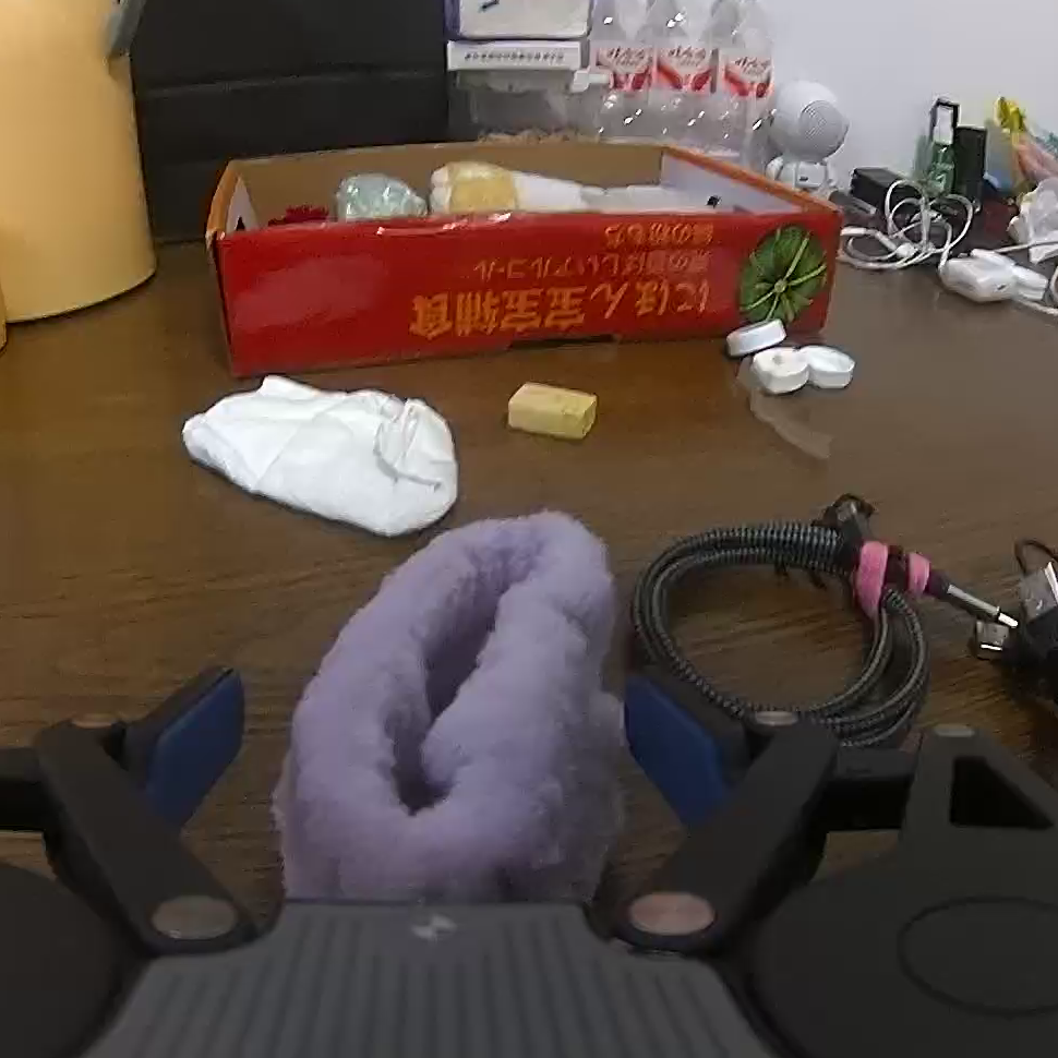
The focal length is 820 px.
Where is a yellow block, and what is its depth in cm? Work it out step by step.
Pixel: (553, 409)
Opposite edges: (507, 404), (596, 420)
Size in the image = √((596 - 507)² + (420 - 404)²) = 90 px
Physical size ≈ 3.6 cm
Depth = focal length × physical size / size in the image = 820 × 3.6 / 90 = 32.8 cm
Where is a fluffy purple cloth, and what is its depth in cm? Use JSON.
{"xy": [466, 712], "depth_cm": 12.4}
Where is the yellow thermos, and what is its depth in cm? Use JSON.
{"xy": [40, 91], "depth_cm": 40.1}
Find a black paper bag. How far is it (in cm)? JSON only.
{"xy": [291, 14], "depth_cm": 54.1}
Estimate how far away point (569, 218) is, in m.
0.362
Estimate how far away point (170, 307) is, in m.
0.473
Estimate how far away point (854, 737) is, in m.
0.177
